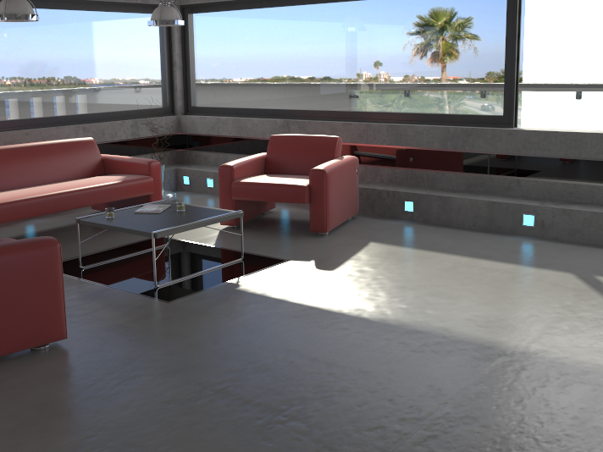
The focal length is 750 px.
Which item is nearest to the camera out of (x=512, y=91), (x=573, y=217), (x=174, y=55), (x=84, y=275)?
(x=84, y=275)

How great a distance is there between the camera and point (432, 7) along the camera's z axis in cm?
797

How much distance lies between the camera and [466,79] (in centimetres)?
790

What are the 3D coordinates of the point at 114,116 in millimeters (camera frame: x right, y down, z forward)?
(-2404, -1411, 9523)

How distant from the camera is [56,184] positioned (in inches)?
290

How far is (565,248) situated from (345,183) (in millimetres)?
2165

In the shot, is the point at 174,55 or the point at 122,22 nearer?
the point at 122,22

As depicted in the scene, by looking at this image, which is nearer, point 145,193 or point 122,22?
point 145,193

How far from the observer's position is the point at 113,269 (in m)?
6.21

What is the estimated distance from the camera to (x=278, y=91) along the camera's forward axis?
9.41 meters

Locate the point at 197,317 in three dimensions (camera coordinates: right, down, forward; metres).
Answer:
(-0.69, 0.61, 5.03)

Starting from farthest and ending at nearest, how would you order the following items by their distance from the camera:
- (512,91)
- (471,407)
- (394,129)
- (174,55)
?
(174,55)
(394,129)
(512,91)
(471,407)

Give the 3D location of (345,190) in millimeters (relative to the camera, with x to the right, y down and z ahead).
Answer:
(440, -357, 7620)

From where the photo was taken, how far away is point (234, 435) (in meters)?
3.46

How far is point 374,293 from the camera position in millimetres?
5523

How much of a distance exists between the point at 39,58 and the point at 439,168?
15.6 feet

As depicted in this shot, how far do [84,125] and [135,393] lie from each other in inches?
230

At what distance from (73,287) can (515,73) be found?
4710mm

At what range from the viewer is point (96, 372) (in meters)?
4.17

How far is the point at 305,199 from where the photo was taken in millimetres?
7171

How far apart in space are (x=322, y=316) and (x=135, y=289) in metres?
1.53

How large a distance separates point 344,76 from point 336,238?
8.05 feet

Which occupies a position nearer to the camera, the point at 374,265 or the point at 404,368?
the point at 404,368
